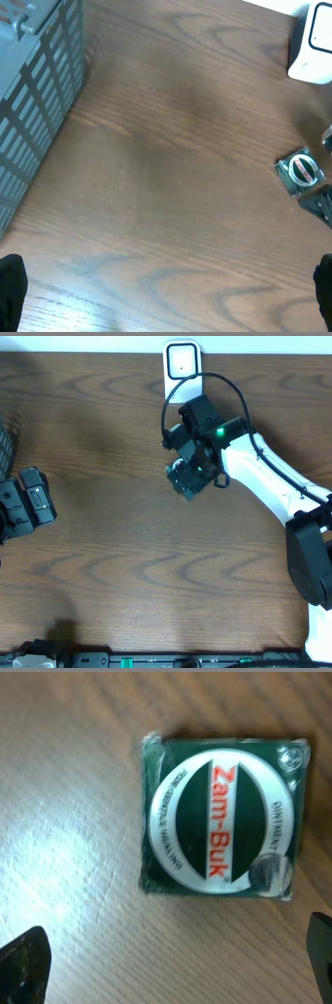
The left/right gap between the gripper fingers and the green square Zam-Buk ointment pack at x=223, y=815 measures 0.022 m right.
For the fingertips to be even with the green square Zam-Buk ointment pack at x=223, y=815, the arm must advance 0.044 m.
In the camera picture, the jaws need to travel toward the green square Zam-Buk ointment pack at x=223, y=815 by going up.
